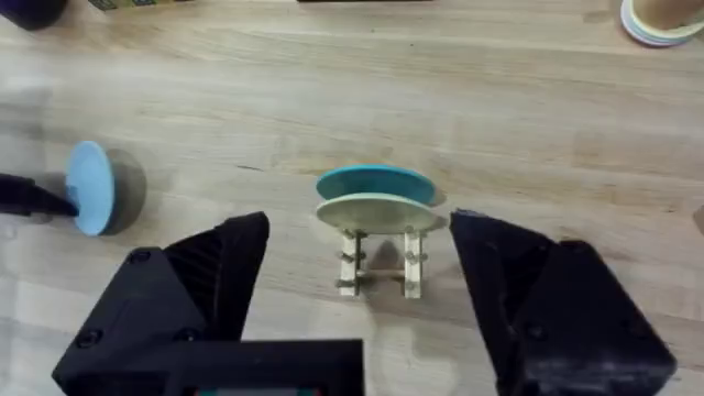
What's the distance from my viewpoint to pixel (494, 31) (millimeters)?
approx. 473 millimeters
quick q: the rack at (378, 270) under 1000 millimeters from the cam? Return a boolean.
true
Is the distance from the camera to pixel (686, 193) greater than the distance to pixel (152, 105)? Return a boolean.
false
